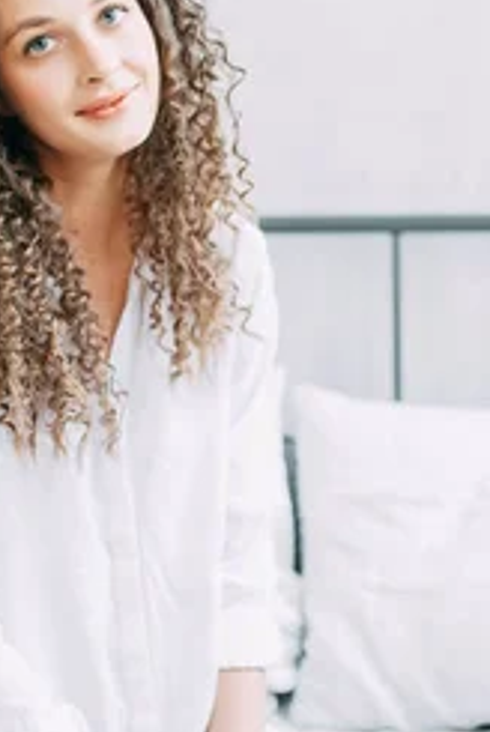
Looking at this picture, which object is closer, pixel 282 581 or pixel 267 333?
pixel 267 333

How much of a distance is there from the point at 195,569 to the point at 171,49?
446mm

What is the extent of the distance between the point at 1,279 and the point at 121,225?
0.51ft

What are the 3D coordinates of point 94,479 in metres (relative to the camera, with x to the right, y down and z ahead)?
(-0.13, 0.09, 1.64)

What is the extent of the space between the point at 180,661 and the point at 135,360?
254mm

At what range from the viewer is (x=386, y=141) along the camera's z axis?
249 cm

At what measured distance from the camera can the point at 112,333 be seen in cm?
170

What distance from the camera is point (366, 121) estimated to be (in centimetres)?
249

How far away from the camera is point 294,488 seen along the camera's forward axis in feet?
7.66

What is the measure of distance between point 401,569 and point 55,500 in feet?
2.10

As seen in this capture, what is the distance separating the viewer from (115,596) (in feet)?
5.36

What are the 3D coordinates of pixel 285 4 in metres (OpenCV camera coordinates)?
(0.05, -0.46, 2.49)

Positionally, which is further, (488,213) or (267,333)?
(488,213)

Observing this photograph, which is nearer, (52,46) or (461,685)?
(52,46)

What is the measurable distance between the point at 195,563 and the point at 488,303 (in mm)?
912

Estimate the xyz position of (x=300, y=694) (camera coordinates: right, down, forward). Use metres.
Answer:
(0.06, 0.36, 2.17)

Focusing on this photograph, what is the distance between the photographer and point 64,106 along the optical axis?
63.4 inches

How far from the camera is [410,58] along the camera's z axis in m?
2.47

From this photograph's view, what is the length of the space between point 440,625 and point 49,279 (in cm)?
70

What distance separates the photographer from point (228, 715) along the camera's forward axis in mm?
1655

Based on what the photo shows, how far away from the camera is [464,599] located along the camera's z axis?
213 cm
